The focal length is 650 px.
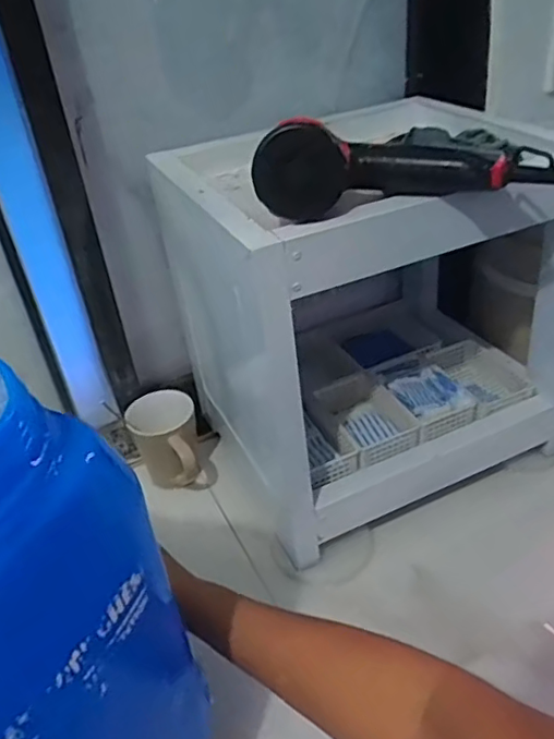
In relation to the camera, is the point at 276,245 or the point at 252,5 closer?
the point at 276,245

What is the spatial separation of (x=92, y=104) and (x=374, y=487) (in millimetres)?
487

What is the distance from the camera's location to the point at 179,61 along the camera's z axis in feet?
2.239

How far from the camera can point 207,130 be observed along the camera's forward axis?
73.9 cm

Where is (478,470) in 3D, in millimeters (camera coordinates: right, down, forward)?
(223, 112, 711)

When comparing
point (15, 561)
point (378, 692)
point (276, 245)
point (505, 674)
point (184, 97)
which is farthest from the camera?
point (184, 97)

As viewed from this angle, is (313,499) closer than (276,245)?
No

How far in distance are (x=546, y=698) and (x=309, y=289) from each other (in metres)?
0.407

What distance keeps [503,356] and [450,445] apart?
0.625 ft

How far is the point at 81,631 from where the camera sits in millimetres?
292

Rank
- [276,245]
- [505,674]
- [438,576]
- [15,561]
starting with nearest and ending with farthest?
1. [15,561]
2. [276,245]
3. [505,674]
4. [438,576]

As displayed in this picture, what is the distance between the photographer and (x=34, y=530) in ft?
0.883

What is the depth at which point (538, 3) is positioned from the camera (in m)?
0.733

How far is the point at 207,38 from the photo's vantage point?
683 mm

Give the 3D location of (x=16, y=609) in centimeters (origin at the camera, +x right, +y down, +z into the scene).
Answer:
(-10.6, 9.8, 26.4)

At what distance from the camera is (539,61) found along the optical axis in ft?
2.546

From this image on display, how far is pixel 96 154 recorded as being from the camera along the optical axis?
2.298 feet

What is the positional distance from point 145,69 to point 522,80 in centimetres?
44.9

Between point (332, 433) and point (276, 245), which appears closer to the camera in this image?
point (276, 245)

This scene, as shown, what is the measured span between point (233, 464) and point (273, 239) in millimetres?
351

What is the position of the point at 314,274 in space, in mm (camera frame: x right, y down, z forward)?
(29, -74, 499)

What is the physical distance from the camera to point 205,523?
0.742 metres

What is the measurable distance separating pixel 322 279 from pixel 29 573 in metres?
0.313
